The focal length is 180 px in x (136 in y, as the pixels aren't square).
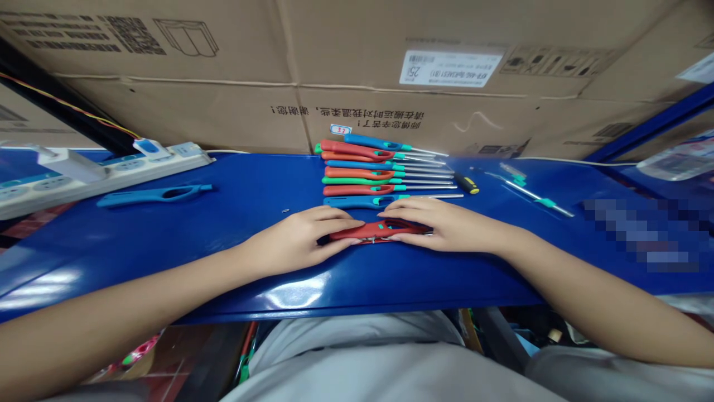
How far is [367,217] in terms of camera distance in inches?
11.22

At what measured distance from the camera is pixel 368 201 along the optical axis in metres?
0.31

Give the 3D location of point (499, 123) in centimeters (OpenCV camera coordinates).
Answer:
(28.5, -21.3, 37.3)

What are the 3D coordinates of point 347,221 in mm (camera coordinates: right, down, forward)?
(-19, 34, 222)

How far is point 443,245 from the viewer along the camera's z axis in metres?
0.22

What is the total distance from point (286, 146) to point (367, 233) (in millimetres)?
330

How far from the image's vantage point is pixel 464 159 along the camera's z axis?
0.45 meters

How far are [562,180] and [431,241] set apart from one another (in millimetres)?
602

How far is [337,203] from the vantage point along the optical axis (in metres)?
0.30

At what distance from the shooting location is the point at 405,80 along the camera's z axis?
287mm

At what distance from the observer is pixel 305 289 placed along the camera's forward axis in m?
0.24

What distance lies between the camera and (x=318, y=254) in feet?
0.68

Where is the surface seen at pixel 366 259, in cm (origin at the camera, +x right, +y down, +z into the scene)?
(0.5, 10.9, 25.3)

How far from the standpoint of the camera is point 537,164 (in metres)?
0.49
